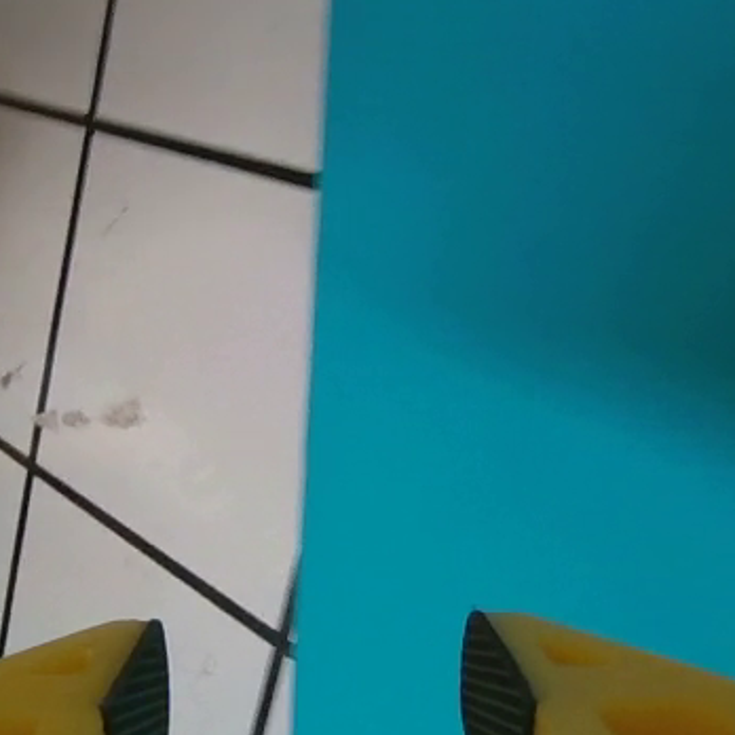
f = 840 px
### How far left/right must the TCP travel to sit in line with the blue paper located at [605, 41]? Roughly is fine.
5 centimeters to the right

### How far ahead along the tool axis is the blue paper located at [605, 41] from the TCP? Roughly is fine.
8 centimeters

